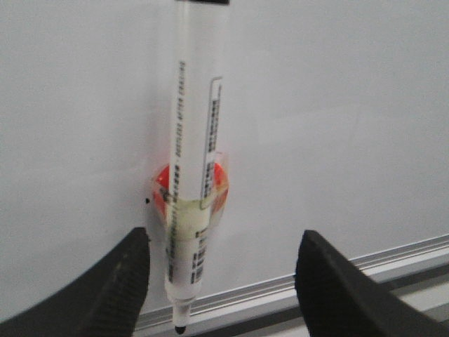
### How far forward until the jaws are level with the marker at x=201, y=19 (centimeters)?
1.0

### Across and up/down, how far is the marker at x=201, y=19 from where the TCP is pointing (centimeters)?
left 0.6, up 7.3

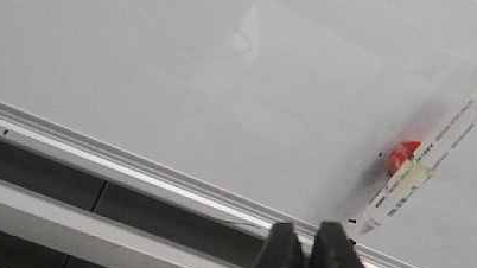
### How far forward until the jaws are level with the marker at x=423, y=163 (centimeters)?
19.1

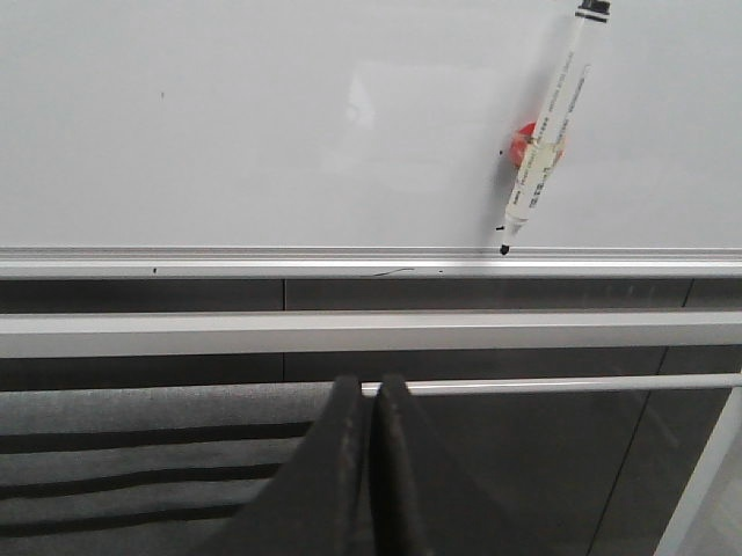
### How far forward until the jaws are level with the marker at x=545, y=147 (centimeters)?
19.7

